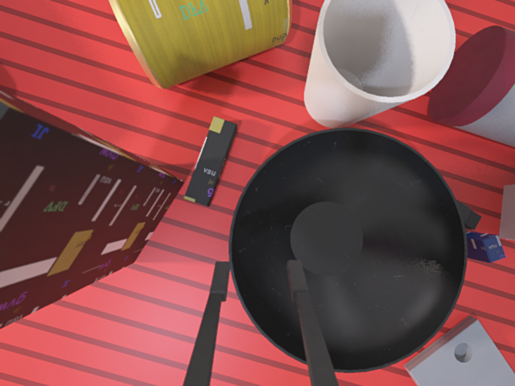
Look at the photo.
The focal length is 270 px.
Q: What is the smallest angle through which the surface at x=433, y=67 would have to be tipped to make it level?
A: 82°
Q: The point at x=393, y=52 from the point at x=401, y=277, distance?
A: 17 cm
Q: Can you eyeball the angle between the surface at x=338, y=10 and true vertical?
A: 8°
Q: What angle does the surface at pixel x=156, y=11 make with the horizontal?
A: 23°
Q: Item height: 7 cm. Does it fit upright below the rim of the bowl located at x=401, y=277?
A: no
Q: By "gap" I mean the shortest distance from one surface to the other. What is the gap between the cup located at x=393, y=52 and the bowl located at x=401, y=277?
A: 1 cm
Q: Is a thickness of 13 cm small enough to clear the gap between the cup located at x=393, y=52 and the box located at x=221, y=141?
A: no
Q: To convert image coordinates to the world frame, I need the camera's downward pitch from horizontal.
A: 86°
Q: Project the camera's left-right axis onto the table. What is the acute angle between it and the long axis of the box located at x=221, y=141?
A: 71°
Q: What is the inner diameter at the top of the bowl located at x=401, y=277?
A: 16 cm
